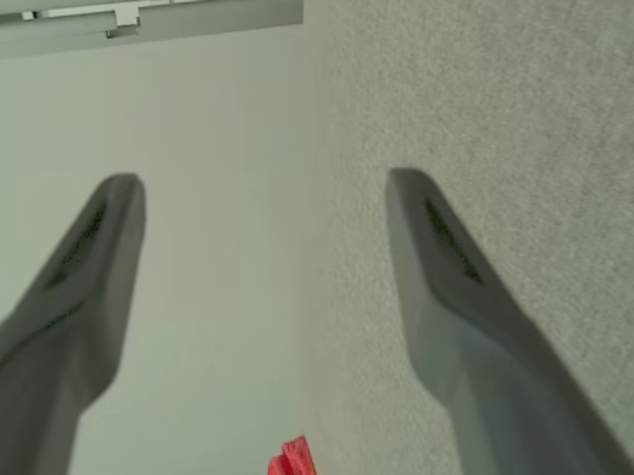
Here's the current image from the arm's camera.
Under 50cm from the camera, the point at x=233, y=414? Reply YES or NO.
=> NO.
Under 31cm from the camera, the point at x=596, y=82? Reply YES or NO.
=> YES.
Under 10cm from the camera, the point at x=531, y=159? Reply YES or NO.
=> NO.
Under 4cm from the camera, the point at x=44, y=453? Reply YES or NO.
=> NO.
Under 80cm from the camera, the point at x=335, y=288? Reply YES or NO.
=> YES.
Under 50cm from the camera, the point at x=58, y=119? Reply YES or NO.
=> NO.
